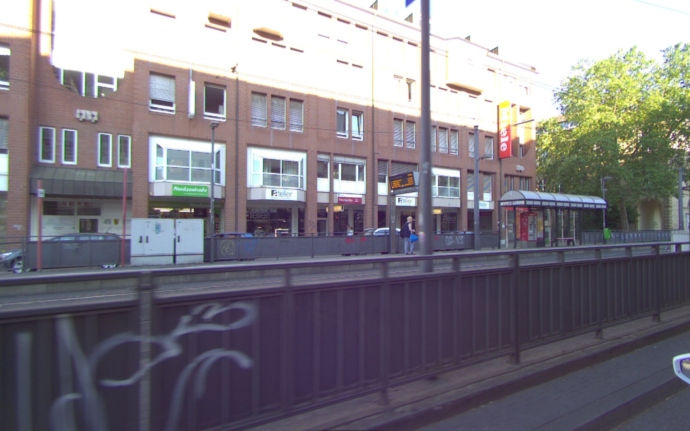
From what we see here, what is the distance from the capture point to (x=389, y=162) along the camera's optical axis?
27.4 metres

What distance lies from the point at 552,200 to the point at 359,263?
44.0 feet

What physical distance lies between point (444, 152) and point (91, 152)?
24.6 meters

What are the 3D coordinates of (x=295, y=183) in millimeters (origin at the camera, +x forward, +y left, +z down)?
(23466, 3441, -2216)

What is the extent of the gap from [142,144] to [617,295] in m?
20.9

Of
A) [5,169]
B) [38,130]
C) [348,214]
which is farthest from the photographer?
[348,214]

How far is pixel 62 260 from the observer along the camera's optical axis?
395 inches

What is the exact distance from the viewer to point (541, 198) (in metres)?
19.0

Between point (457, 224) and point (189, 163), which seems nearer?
point (189, 163)

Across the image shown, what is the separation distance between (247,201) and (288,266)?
49.1 ft

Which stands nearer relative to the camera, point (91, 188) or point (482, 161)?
point (91, 188)

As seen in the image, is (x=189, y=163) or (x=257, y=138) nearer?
(x=189, y=163)

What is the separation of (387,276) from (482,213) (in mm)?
34214

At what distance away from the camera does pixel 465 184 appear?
3199 cm

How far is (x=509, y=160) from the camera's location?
34.5 metres

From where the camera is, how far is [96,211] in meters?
24.0

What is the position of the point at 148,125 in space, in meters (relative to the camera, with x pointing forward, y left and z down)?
(19.04, 10.73, -4.81)

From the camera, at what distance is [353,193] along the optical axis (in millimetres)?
25608

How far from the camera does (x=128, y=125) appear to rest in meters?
19.4

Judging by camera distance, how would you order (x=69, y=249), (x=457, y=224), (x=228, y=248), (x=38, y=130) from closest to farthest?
(x=69, y=249) → (x=228, y=248) → (x=38, y=130) → (x=457, y=224)

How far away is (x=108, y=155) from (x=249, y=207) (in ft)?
37.4

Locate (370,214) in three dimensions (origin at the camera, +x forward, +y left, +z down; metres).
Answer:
(26.16, -1.71, -0.25)

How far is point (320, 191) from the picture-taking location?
80.1 ft
